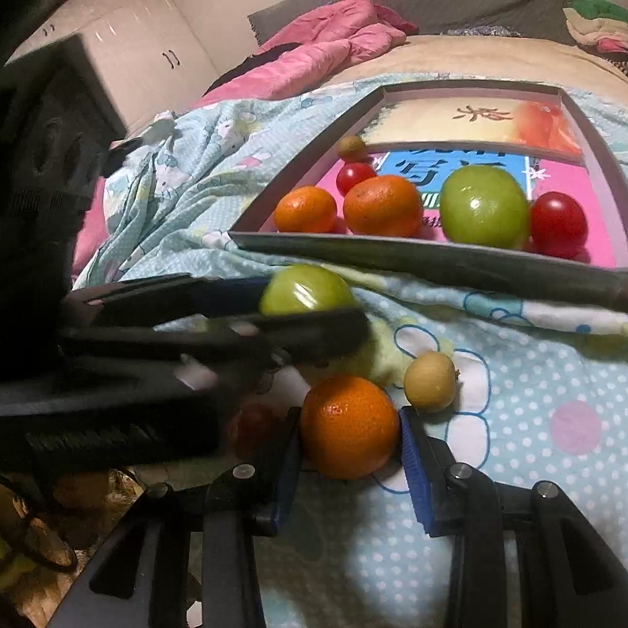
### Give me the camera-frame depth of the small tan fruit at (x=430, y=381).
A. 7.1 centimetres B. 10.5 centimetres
B

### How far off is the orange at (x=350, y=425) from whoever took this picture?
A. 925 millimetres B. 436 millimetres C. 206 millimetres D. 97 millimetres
D

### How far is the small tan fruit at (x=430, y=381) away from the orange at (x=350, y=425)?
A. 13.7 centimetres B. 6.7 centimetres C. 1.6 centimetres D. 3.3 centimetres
D

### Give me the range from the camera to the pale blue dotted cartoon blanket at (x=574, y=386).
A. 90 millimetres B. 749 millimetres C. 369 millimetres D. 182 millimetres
A

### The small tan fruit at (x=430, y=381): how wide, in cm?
2.2 centimetres

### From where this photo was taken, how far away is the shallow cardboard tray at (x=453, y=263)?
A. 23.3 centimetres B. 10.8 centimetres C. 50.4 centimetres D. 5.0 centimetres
B

